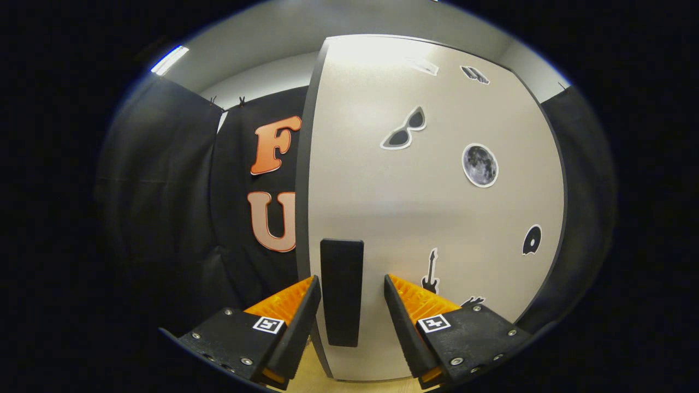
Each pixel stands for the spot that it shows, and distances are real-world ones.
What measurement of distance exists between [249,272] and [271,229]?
12.97 inches

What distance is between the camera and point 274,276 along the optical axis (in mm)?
750

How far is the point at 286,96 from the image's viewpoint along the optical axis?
0.756 meters

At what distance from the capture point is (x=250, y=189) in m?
0.770

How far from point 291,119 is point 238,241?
0.757 metres

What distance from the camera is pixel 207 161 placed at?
73.0 centimetres

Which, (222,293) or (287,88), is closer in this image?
(222,293)

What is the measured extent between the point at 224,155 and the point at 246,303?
0.985m

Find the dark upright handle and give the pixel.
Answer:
(342, 292)

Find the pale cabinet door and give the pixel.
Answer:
(425,218)

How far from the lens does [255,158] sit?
77.0cm

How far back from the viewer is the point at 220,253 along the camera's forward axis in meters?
0.729

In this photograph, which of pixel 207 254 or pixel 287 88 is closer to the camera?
pixel 207 254

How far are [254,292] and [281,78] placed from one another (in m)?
1.484

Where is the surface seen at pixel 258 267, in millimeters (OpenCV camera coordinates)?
(-481, 369, 762)

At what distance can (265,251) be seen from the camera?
756mm

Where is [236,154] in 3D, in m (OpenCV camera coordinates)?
(-0.633, -0.304, 0.786)

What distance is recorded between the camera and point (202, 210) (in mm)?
690
